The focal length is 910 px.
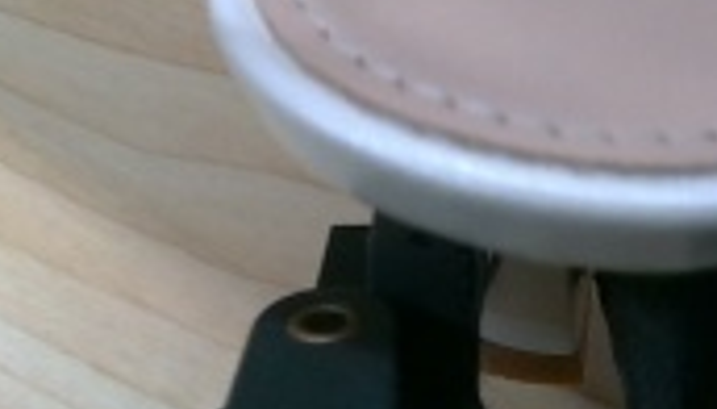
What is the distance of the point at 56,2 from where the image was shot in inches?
6.63

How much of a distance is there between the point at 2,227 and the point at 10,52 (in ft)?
0.109

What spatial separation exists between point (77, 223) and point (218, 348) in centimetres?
3.2

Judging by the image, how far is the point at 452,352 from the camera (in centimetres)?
7.7

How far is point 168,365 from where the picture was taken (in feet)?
0.459

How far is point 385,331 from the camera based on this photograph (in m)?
0.073

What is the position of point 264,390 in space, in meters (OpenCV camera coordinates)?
(-0.006, 0.013, 0.067)

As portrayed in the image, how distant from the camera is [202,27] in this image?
16.2cm

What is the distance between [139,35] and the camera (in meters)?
0.163

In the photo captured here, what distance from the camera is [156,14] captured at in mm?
164

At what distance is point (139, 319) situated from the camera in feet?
0.471

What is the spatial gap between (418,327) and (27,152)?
0.332 feet

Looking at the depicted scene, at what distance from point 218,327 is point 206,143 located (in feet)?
0.102

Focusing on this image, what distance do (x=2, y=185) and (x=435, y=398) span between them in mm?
103

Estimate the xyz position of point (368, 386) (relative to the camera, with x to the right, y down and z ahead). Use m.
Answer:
(0.001, 0.013, 0.067)

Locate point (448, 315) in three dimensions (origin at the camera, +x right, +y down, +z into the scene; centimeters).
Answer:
(0.8, 0.9, 7.7)

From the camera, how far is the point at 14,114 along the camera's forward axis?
0.161 meters
